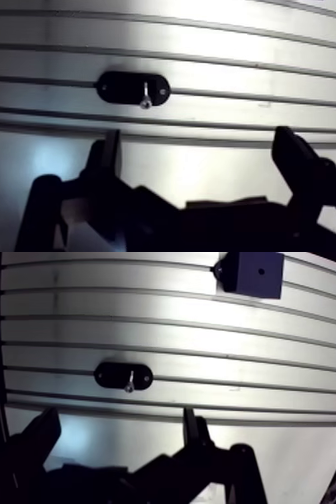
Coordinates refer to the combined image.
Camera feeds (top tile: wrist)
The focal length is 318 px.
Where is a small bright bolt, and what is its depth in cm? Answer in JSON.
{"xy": [145, 96], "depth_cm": 41.5}
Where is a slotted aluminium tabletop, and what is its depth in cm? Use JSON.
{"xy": [34, 31], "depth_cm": 42.5}
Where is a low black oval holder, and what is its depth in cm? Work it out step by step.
Position in the image: (121, 88)
Edge pixels: (93, 86), (171, 92)
Span in the image = sqrt((171 - 93)^2 + (92 - 86)^2) = 78 px
Physical span ≈ 11.0 cm
Depth = focal length * physical span / span in the image = 318 * 11.0 / 78 = 44.8 cm
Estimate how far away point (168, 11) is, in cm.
42.2
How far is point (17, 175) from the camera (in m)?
0.484
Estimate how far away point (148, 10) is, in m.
0.421
